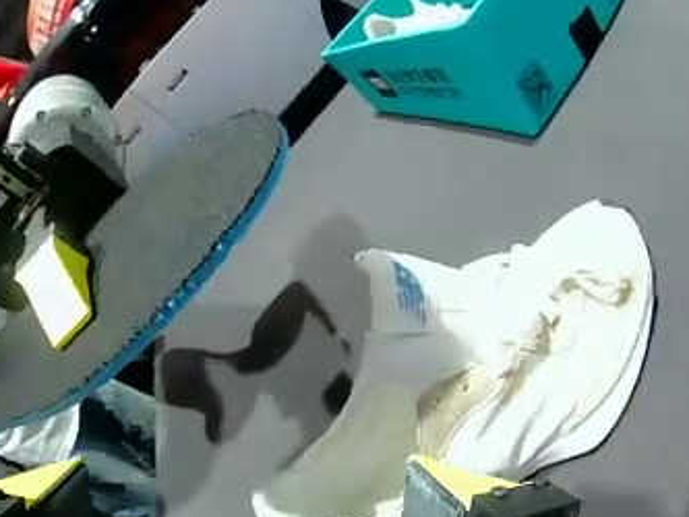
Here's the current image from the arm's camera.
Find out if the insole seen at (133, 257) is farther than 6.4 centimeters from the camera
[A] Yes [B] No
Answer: A
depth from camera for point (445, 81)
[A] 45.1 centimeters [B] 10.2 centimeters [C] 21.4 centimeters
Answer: A
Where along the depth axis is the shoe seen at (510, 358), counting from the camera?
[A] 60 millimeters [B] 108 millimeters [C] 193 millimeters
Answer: C
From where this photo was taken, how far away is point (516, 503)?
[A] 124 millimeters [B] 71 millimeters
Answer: B
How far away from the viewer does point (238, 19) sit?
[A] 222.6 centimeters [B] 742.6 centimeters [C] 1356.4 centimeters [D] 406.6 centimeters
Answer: A
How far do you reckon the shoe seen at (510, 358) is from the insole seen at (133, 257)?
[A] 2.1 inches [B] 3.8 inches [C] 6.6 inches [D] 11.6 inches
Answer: C
